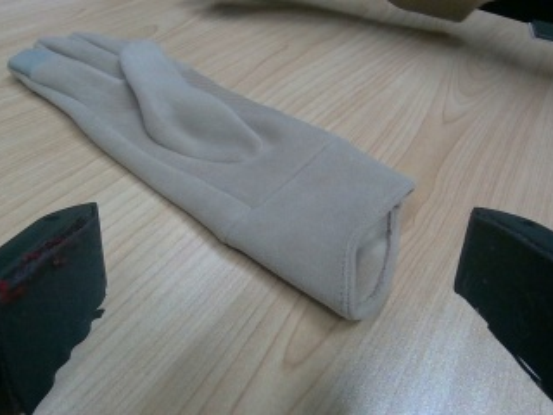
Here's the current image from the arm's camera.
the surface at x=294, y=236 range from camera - 154mm.
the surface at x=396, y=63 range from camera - 291mm.
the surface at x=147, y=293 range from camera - 134mm.
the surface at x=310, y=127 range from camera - 201mm.
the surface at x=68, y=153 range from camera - 177mm.
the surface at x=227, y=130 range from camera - 196mm.
